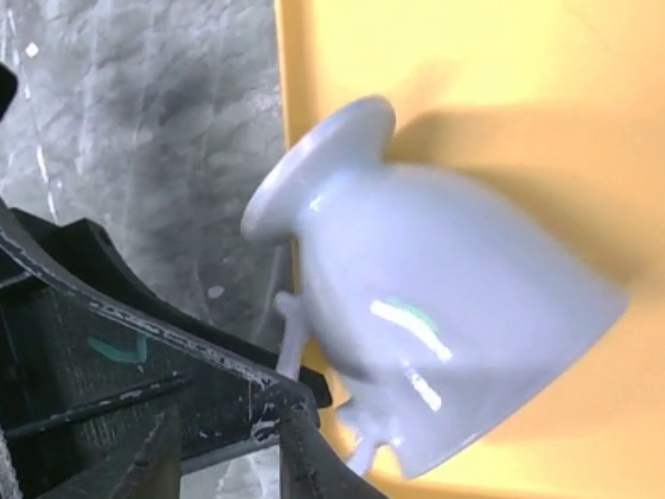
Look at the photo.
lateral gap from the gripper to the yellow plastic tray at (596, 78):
114 mm to the right
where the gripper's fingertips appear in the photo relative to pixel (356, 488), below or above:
above
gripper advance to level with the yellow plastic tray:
118 mm
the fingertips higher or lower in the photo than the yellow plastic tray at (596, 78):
lower
